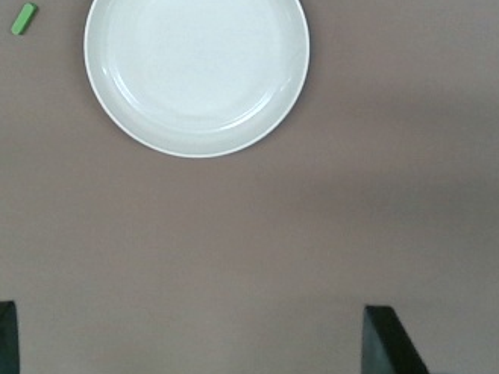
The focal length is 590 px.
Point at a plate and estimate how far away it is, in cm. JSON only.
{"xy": [197, 46], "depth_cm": 54.0}
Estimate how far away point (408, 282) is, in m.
0.61
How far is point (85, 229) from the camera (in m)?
0.59
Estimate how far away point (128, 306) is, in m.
0.61
